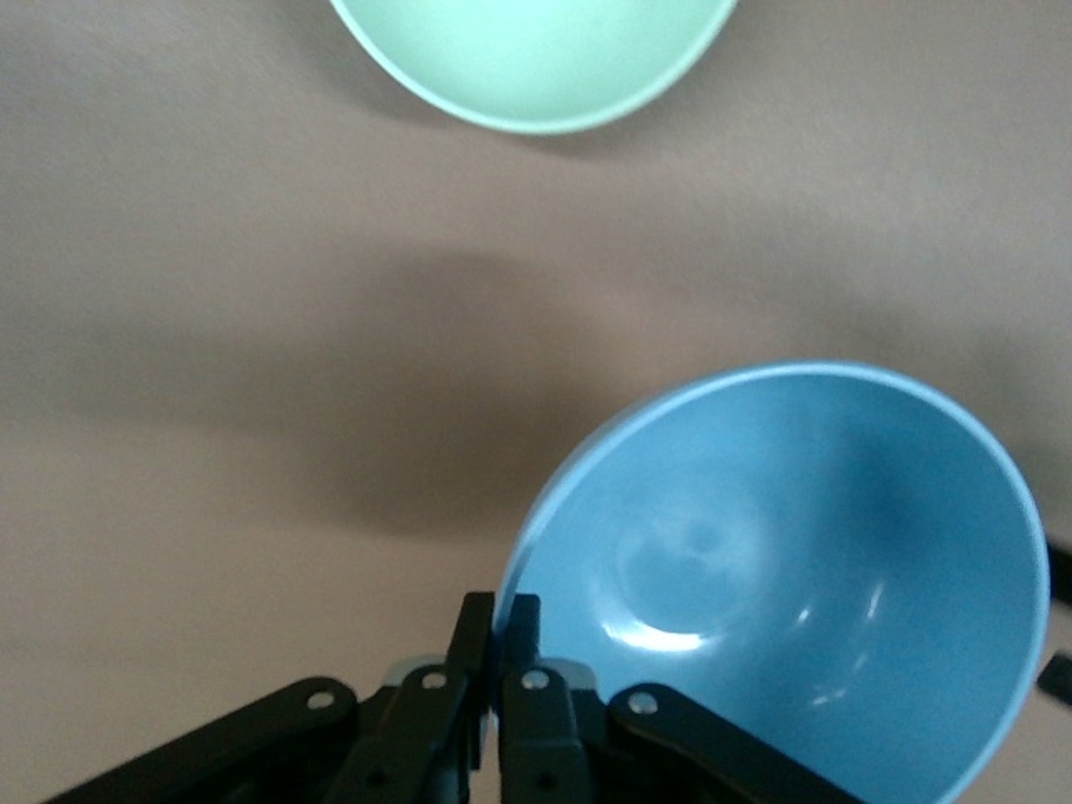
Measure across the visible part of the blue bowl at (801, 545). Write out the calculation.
Physical span ≈ 12.1 cm
Opposite edges: (566, 464), (1040, 648)
Apparent span = √((1040 − 566)² + (648 − 464)²) = 508 px
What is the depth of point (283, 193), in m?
0.253
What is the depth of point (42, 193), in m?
0.245
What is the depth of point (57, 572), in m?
0.302
